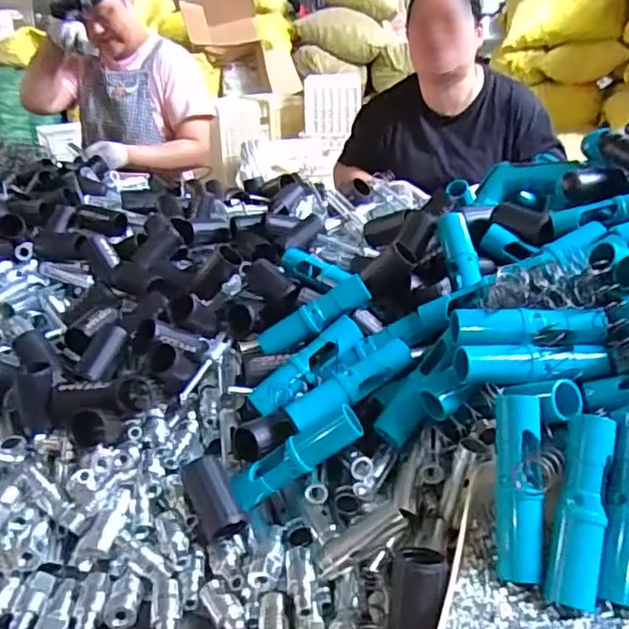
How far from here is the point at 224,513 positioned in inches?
18.24

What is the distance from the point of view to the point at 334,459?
520 millimetres

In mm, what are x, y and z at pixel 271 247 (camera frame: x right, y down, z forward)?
(-52, -82, 741)

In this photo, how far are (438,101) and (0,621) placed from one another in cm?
138.1

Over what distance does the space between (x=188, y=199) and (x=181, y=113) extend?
95.8 cm

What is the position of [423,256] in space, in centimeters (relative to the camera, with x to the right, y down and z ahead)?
(11.8, -6.2, 65.5)

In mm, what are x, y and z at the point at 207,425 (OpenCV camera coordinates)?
(-100, 104, 570)

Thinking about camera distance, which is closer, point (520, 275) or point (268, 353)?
point (520, 275)

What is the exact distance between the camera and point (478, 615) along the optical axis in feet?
1.230

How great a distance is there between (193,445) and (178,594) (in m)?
0.137

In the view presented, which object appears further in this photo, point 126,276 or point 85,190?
point 85,190

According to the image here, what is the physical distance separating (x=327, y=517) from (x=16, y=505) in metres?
0.248

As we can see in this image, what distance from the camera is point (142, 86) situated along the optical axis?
1680 millimetres

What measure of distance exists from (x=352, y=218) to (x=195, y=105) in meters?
1.089

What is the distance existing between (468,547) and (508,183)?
0.482 metres

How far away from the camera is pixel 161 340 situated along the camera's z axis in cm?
59.7

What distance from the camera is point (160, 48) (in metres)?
1.702

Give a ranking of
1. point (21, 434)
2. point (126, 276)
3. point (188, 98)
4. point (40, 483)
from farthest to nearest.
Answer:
1. point (188, 98)
2. point (126, 276)
3. point (21, 434)
4. point (40, 483)

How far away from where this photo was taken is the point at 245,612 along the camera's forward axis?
1.415 feet

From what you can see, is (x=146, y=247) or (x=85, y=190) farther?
(x=85, y=190)

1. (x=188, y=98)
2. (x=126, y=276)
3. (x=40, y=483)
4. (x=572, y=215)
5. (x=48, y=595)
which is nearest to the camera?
(x=48, y=595)

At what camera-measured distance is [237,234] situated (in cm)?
78.0

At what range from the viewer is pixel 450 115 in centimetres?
149.0
